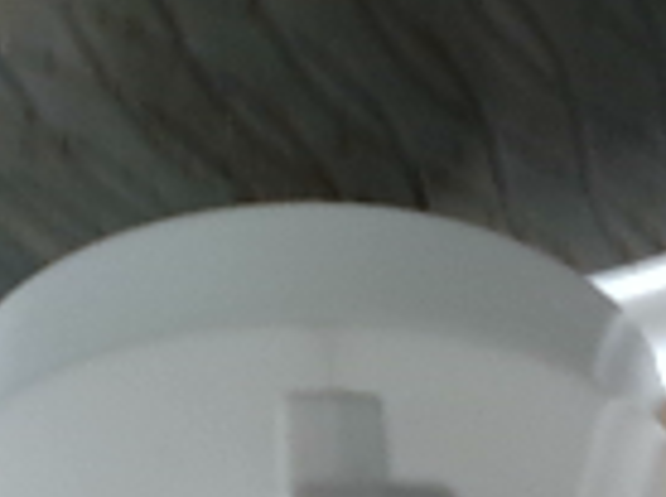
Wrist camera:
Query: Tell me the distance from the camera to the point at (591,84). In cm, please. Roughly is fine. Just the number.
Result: 16
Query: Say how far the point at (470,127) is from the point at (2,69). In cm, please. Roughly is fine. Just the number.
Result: 5
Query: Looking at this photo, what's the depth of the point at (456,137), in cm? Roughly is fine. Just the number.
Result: 17
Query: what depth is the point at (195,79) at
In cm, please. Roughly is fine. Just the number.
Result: 16
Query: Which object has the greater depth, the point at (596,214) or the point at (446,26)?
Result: point at (596,214)
